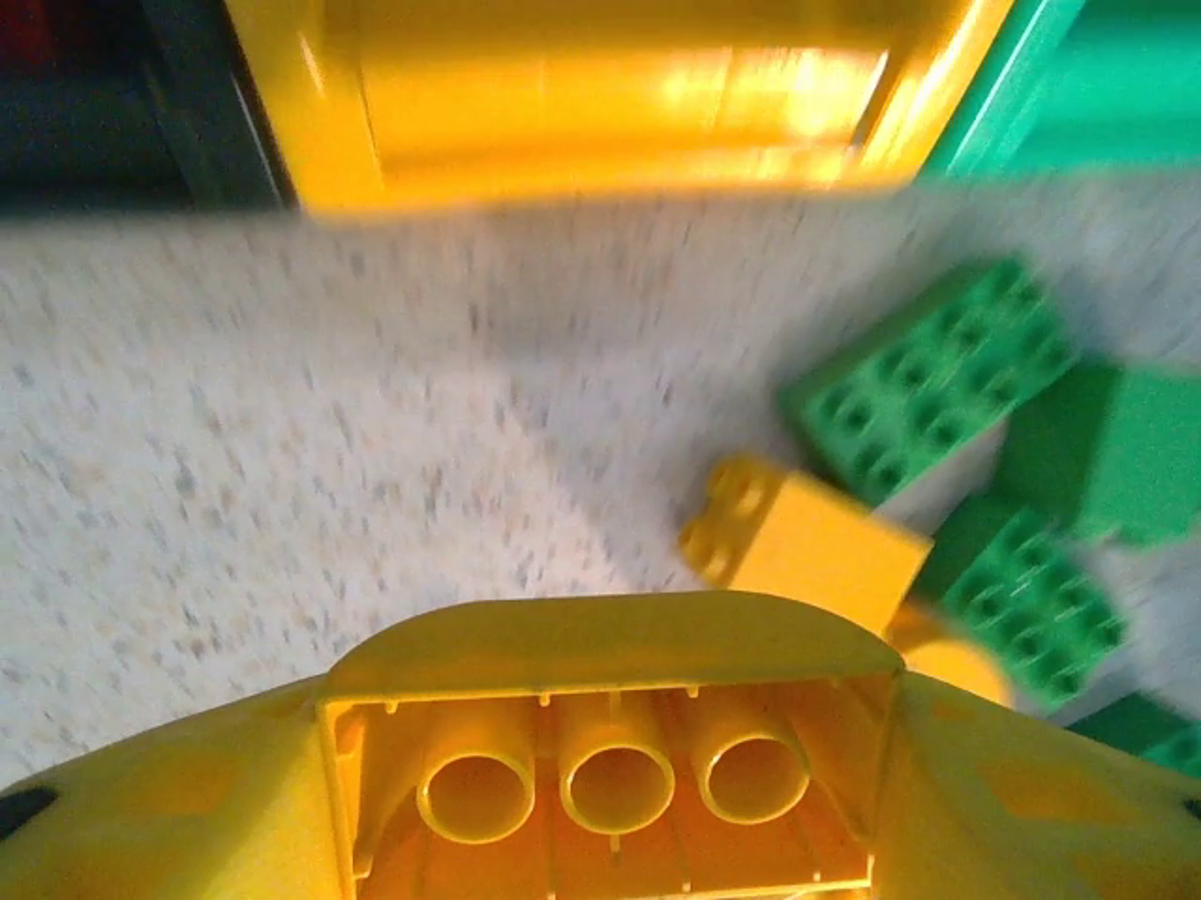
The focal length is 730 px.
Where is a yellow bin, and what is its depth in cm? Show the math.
Position in the image: (601, 113)
Endpoints: (261, 107), (956, 107)
Apparent size = 956 - 261 = 695 px
True size ≈ 12.0 cm
Distance = focal length × true size / apparent size = 730 × 12.0 / 695 = 12.6 cm
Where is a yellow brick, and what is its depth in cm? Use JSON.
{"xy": [610, 685], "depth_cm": 8.0}
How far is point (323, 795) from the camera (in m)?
0.079
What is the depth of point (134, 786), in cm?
6.8
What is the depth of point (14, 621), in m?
0.162
